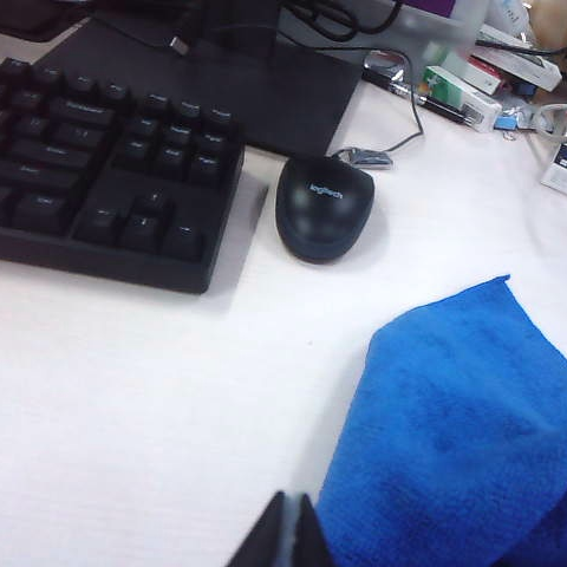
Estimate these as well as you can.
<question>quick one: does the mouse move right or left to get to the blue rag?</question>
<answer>right</answer>
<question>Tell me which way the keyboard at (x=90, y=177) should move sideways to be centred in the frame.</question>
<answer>right</answer>
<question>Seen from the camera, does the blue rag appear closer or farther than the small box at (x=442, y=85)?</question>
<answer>closer</answer>
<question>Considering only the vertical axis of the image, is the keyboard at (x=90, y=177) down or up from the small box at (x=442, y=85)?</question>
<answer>down</answer>
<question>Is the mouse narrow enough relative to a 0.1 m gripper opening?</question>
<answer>yes</answer>
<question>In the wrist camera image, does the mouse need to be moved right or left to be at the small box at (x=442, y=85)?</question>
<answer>right</answer>
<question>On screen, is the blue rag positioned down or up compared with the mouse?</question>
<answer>down</answer>
